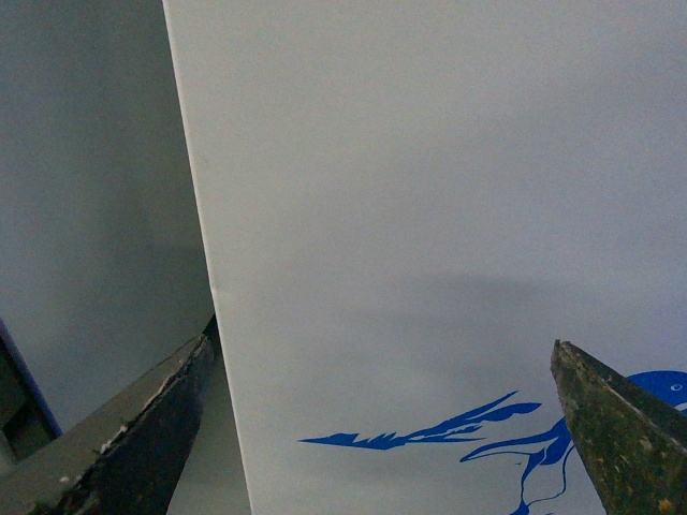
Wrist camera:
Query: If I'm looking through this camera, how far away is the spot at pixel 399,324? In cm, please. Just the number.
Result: 18.2
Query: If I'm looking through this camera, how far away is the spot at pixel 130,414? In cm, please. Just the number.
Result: 7.2
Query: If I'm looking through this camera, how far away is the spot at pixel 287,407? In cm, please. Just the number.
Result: 21.2
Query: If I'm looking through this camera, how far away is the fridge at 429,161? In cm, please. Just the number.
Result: 14.8
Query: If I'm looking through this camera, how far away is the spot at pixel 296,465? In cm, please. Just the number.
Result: 23.0
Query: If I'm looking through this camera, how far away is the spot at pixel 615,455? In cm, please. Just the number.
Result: 8.0
